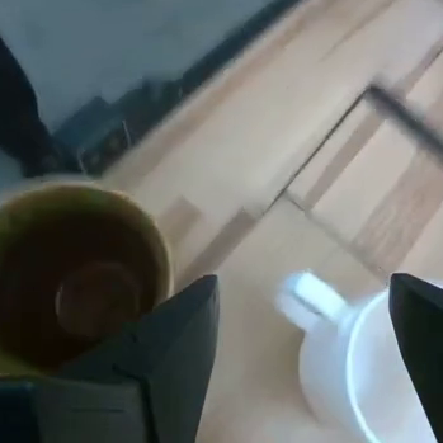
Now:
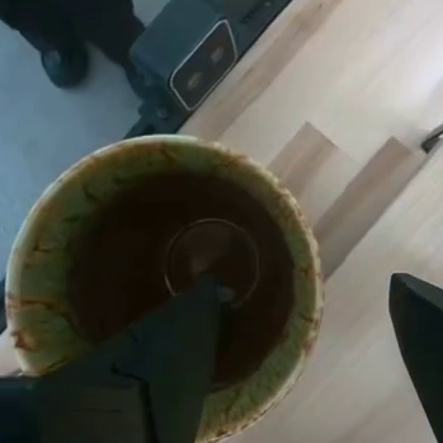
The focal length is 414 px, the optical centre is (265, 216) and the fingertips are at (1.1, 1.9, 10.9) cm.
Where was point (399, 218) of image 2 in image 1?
[241, 259]
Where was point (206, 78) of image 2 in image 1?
[105, 158]
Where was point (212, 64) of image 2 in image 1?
[111, 149]
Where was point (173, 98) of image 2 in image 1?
[79, 169]
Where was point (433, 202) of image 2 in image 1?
[263, 248]
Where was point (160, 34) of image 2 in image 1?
[75, 125]
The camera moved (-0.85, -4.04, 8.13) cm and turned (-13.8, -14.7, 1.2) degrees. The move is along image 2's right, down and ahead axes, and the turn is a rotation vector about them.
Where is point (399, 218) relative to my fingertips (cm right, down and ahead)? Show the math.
Match in image 1: (241, 259)
Lens distortion: small
Without the rotation = (241, 259) rotated by (13.8, 14.7, -1.2) degrees = (349, 157)
Disparity in y = 157 - 218 = -61 px
Pixels from centre = 157 - 216 = -59 px
Depth = (focal length × move down - pixels from centre × move ahead) / disparity = (414 × (-4.04) - (-59) × 8.13) / (-61) = (-1672.56 - (-479.67)) / (-61) = -1192.89 / (-61) = 19.6 cm
Right of the camera = (x - centre x) × depth / focal length = (399 - 265) × 19.6 / 414 = 6.3 cm
Down from the camera = (y - centre y) × depth / focal length = (218 - 216) × 19.6 / 414 = 0.1 cm
From the fingertips = (right, down, depth) - fingertips = (6.3, 0.1, 19.6) - (1.1, 1.9, 10.9) = (5.2, -1.8, 8.7) cm
Between the fingers? no
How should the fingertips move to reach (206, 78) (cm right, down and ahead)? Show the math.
Match in image 1: (105, 158)
Lens distortion: small
Without the rotation = (105, 158) rotated by (13.8, 14.7, -1.2) degrees = (211, 60)
Disparity in y = 60 - 78 = -18 px
Pixels from centre = 60 - 216 = -156 px
Depth = (focal length × move down - pixels from centre × move ahead) / disparity = (414 × (-4.04) - (-156) × 8.13) / (-18) = (-1672.56 - (-1268.28)) / (-18) = -404.28 / (-18) = 22.5 cm
Right of the camera = (x - centre x) × depth / focal length = (206 - 265) × 22.5 / 414 = -3.2 cm
Down from the camera = (y - centre y) × depth / focal length = (78 - 216) × 22.5 / 414 = -7.5 cm
From the fingertips = (right, down, depth) - fingertips = (-3.2, -7.5, 22.5) - (1.1, 1.9, 10.9) = (-4.3, -9.4, 11.6) cm
Between the fingers? no
